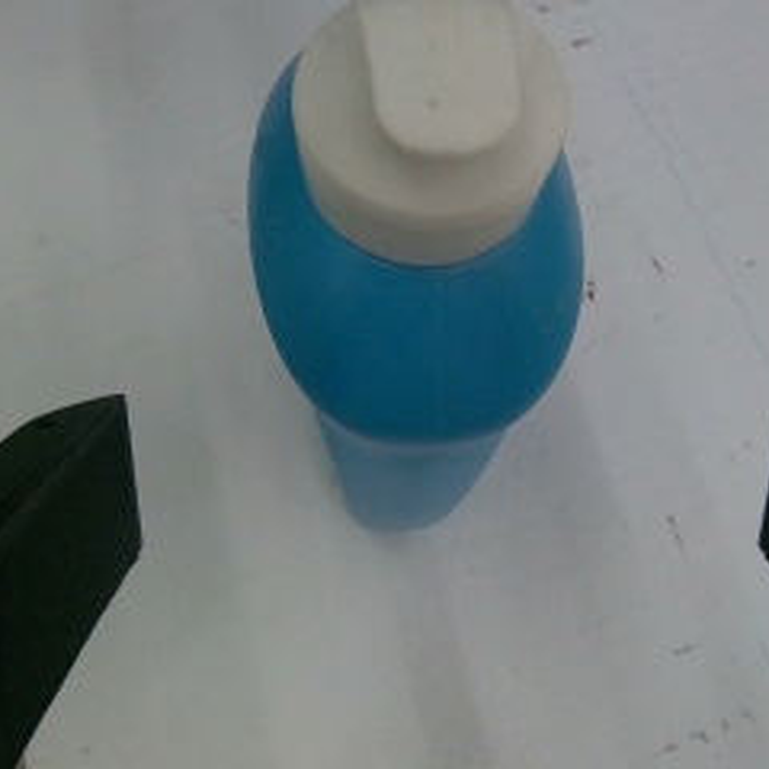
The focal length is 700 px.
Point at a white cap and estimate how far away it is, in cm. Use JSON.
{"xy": [427, 75], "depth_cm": 7.0}
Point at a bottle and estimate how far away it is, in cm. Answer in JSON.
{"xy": [414, 232], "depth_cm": 8.0}
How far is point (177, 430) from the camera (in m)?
0.26
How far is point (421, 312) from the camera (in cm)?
9.4
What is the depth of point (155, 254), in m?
0.28
